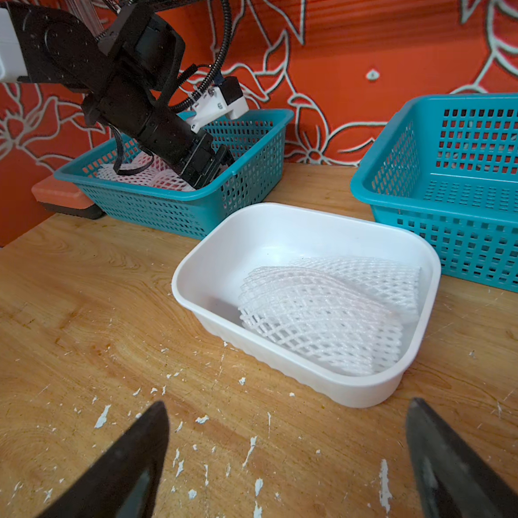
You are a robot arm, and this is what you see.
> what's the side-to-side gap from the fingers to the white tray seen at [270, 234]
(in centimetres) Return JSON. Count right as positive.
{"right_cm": -2.9}
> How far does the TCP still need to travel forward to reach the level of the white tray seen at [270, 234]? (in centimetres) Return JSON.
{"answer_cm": 30.5}
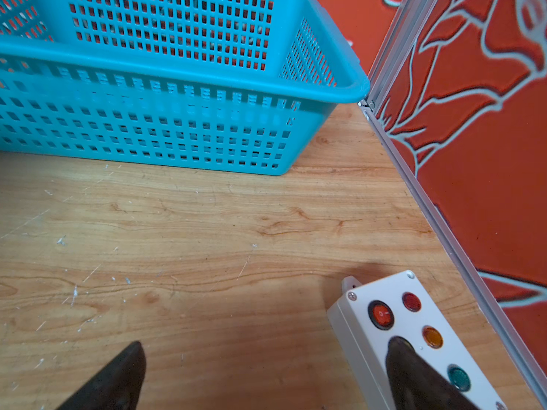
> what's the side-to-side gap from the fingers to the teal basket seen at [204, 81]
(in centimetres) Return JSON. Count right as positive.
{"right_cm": -4.0}
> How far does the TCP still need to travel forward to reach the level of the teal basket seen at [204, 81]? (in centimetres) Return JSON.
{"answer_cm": 10.7}
